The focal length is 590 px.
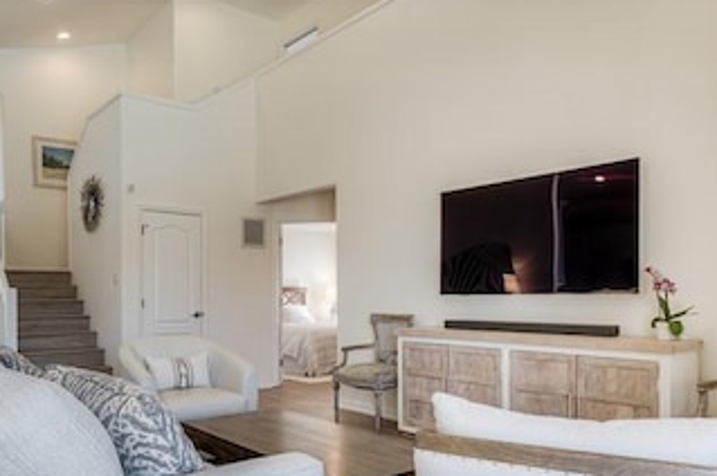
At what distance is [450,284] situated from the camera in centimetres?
497

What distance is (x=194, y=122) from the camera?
265 inches

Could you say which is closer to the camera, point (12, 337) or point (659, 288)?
point (659, 288)

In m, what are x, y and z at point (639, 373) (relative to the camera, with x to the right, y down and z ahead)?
(1.56, 0.80, 3.60)

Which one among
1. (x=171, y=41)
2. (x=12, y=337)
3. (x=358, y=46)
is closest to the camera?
(x=12, y=337)

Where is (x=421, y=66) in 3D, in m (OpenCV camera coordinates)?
(0.48, -1.42, 5.39)

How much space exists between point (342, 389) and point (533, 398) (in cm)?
254

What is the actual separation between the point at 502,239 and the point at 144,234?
3.69 metres

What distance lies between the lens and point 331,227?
1082cm

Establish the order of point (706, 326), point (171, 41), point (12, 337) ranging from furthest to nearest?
point (171, 41), point (12, 337), point (706, 326)

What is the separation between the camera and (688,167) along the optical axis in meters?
3.94

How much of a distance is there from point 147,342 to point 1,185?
5234 mm

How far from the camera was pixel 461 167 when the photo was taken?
5.07 m

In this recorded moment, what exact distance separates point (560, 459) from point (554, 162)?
3440 millimetres

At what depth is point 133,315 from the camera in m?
6.00

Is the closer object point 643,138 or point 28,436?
point 28,436

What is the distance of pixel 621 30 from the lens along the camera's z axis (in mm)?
4289

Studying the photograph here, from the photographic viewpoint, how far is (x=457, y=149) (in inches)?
201

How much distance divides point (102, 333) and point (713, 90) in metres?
5.81

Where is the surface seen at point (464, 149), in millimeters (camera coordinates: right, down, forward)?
(797, -680, 5067)

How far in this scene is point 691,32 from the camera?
399 centimetres

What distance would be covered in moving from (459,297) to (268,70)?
11.8ft

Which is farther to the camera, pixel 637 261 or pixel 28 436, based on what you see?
pixel 637 261
